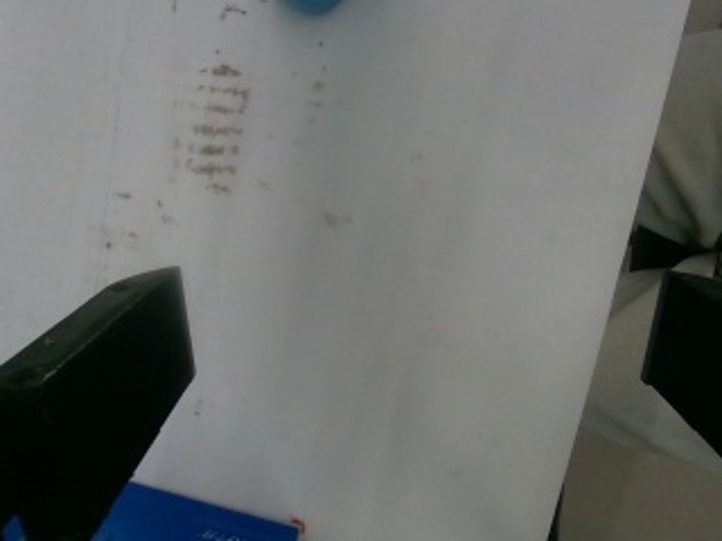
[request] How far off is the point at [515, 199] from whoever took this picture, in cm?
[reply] 26.7 centimeters
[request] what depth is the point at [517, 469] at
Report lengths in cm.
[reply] 28.1 centimeters
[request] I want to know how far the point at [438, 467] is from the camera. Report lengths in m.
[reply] 0.286 meters
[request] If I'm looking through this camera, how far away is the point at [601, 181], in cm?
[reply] 26.1 centimeters
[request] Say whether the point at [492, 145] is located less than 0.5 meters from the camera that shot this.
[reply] yes
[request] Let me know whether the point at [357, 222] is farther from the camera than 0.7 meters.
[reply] no
